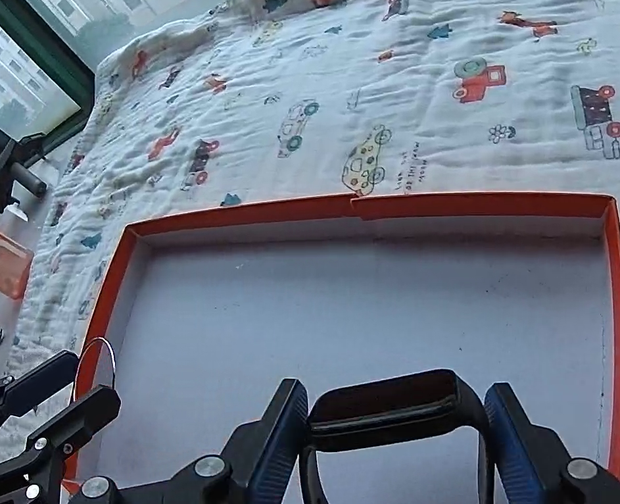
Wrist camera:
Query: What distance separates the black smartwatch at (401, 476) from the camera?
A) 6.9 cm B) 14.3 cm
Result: B) 14.3 cm
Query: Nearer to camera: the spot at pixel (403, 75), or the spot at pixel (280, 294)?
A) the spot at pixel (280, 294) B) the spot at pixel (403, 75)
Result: A) the spot at pixel (280, 294)
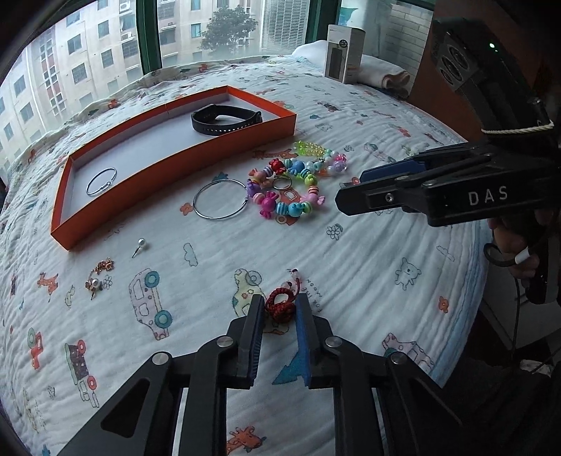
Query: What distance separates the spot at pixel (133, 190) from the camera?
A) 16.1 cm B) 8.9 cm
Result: A) 16.1 cm
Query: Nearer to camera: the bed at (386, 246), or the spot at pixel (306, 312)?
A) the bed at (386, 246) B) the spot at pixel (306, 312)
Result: B) the spot at pixel (306, 312)
